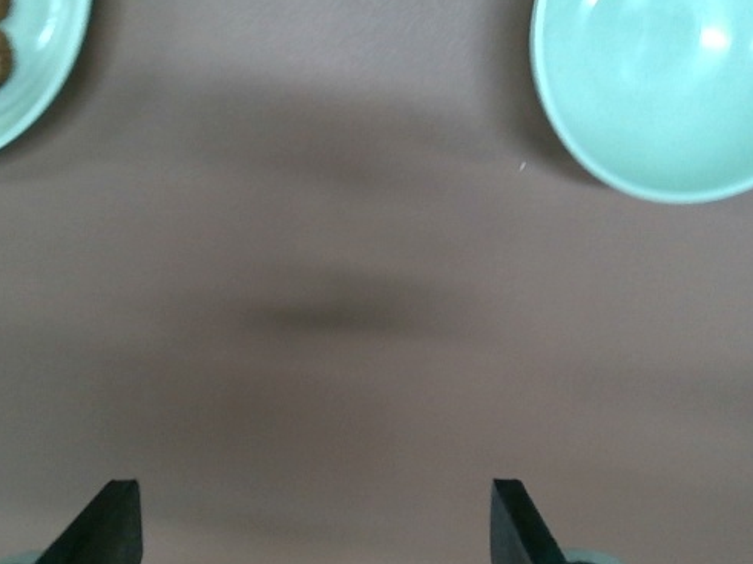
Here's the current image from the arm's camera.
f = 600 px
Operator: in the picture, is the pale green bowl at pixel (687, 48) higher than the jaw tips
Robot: yes
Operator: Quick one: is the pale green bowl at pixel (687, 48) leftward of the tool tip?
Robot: no
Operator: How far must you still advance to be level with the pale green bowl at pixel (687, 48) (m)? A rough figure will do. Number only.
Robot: 0.11
